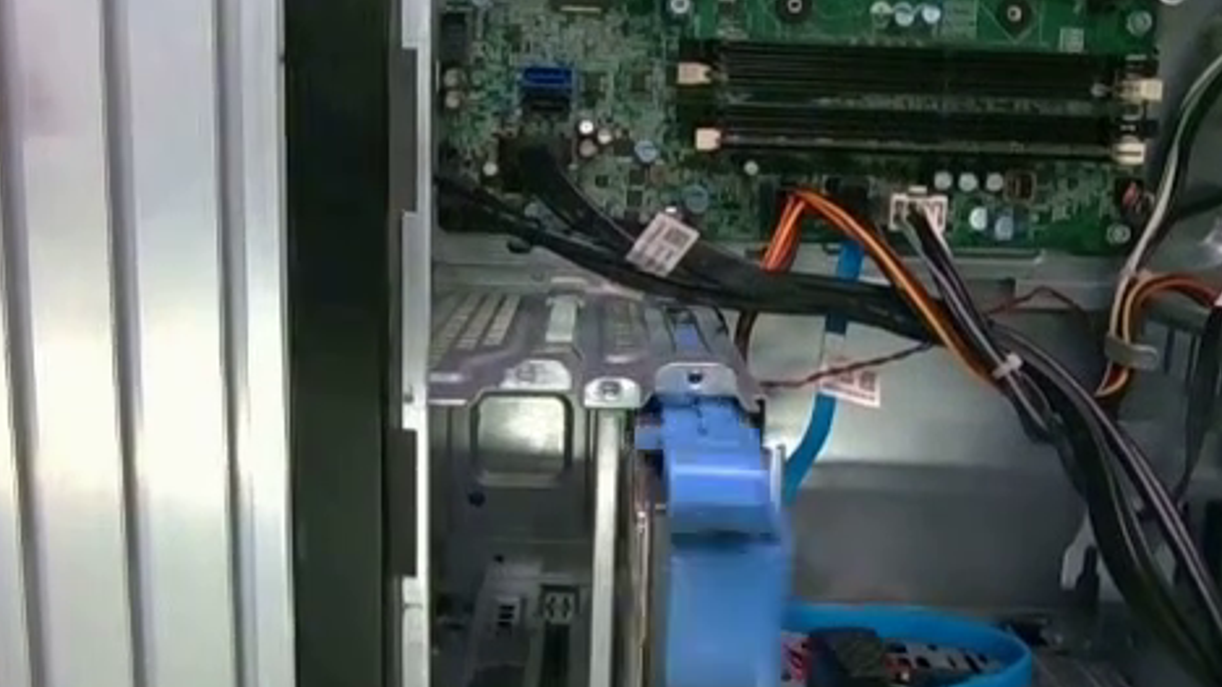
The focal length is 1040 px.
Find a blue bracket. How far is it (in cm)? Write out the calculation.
Pixel: (732, 549)
Endpoints: (673, 552), (790, 539)
Apparent size = sqrt((790 - 673)**2 + (552 - 539)**2) = 118 px
Physical size ~ 2.1 cm
Depth = focal length * physical size / apparent size = 1040 * 2.1 / 118 = 18.5 cm
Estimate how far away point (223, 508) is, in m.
0.390
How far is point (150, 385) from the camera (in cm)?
38.4
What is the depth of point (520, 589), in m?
0.380
